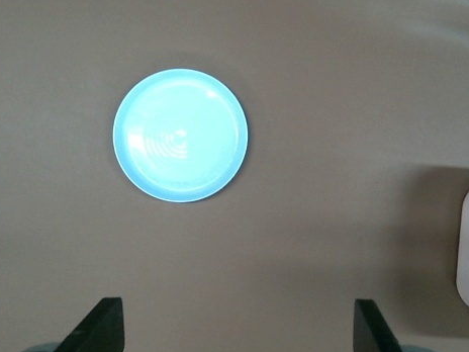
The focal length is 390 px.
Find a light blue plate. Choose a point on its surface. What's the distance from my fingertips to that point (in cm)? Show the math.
Where the fingertips would meet: pixel (238, 321), depth ~ 16.4 cm
Light blue plate: pixel (180, 123), depth ~ 55.5 cm
Ahead = object depth - fingertip depth = 55.5 - 16.4 = 39.1 cm
Right of the fingertips ~ -10.7 cm
Down from the fingertips ~ -13.2 cm
Total distance = sqrt(ahead**2 + right**2 + down**2) = sqrt(39.1**2 + (-10.7)**2 + (-13.2)**2) = 42.6 cm
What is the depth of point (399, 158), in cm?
58.8
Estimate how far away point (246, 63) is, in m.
0.571
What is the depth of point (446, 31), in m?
0.597
